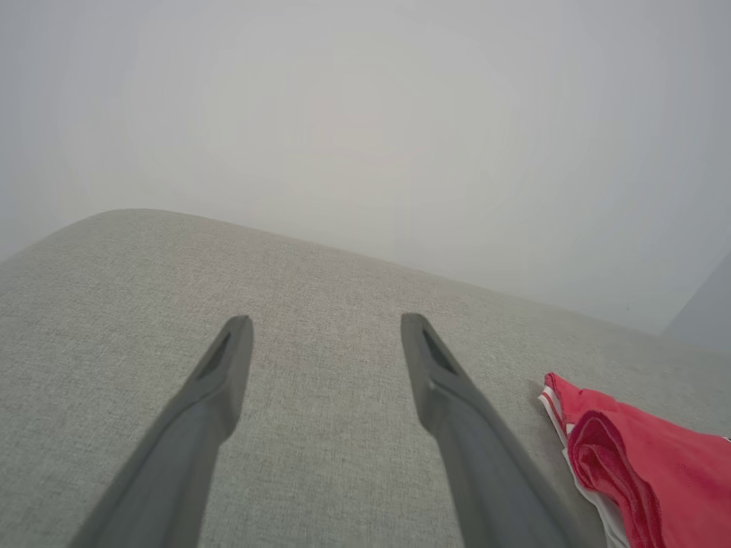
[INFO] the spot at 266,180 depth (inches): 21.7
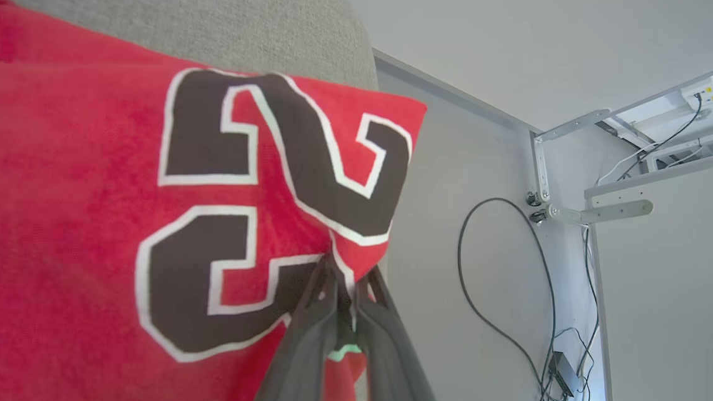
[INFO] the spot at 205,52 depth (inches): 7.5
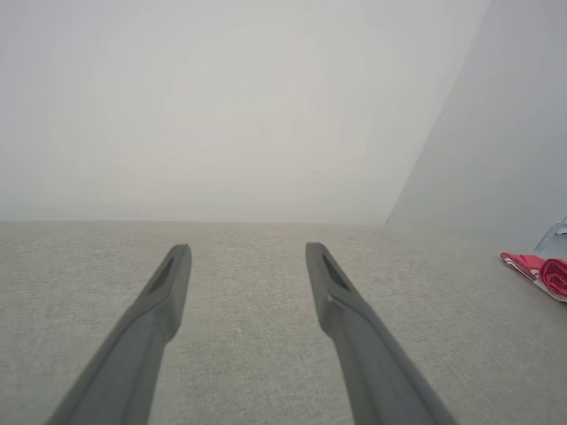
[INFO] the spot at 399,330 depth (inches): 10.1
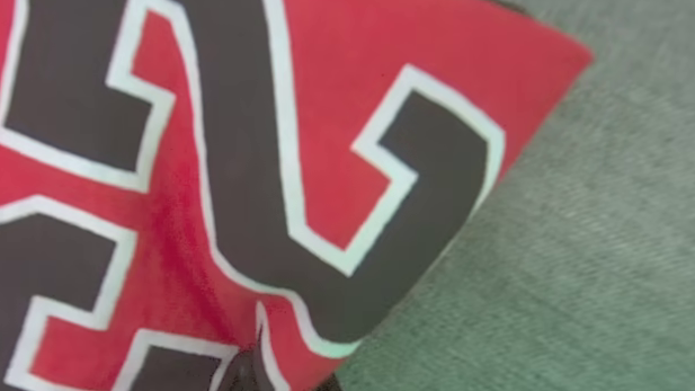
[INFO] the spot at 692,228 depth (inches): 4.0
